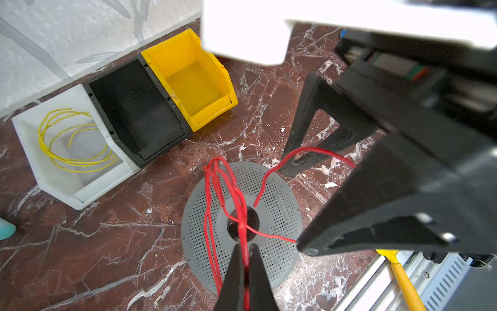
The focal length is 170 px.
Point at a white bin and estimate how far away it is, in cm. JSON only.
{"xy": [53, 183], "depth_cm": 29.2}
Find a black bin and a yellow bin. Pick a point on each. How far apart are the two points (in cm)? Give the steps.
Black bin: at (135, 108), depth ≈ 40.6 cm
Yellow bin: at (193, 78), depth ≈ 43.9 cm
Offset across the image ≈ 14.8 cm
Depth offset = 43.9 - 40.6 = 3.3 cm
Distance = √(offset across the image² + depth offset²) = √(14.8² + 3.3²) = 15.2 cm
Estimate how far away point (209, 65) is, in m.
0.395
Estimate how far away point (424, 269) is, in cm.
34.5
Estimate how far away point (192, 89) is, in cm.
43.0
